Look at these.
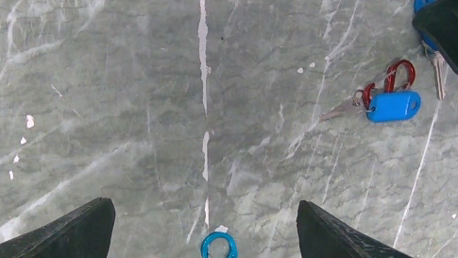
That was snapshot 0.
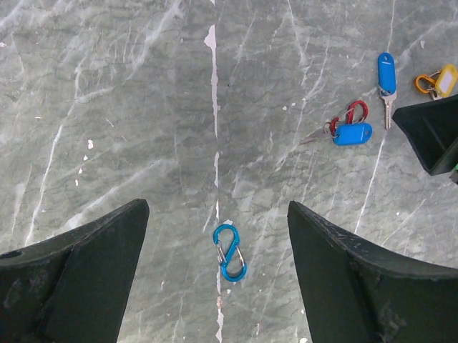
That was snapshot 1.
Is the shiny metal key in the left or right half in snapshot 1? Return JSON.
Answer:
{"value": "right"}
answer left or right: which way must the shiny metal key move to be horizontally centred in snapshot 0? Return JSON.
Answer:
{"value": "left"}
